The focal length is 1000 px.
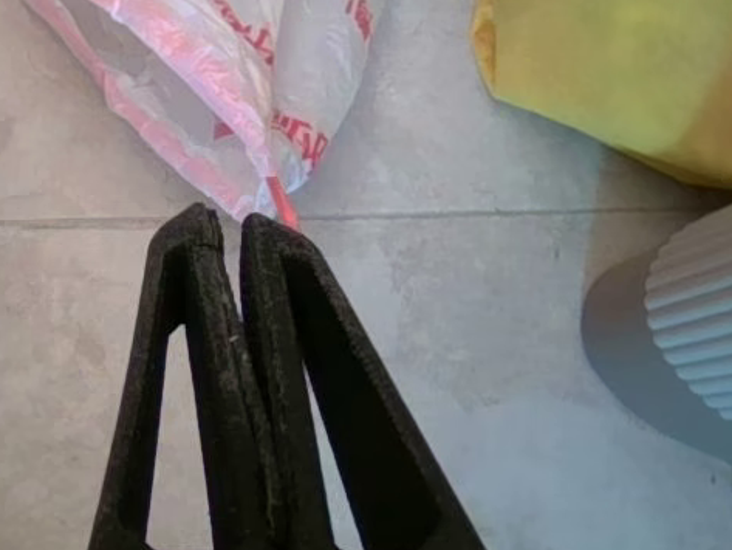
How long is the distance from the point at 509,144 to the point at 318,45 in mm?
179

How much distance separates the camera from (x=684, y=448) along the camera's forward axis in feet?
2.327

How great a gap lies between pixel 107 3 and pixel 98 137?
15.5 cm

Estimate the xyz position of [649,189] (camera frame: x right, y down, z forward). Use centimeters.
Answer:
(18.7, -5.8, 73.5)

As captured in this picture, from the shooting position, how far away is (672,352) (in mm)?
603

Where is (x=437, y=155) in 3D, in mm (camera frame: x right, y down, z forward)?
(44, -81, 704)

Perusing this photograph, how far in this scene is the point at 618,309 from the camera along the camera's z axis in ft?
2.164

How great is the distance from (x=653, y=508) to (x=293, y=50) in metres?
0.382

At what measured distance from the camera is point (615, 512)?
693 mm

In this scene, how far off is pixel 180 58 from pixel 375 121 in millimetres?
204

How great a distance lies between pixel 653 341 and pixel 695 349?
0.132 feet

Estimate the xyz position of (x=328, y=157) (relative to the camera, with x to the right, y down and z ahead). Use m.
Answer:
(-0.029, -0.079, 0.684)

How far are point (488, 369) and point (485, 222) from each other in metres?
0.100

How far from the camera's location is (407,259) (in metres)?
0.688

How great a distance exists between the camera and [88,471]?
61.5cm

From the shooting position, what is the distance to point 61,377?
24.65 inches

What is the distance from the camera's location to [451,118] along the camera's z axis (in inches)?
27.96

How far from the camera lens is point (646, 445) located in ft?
2.310
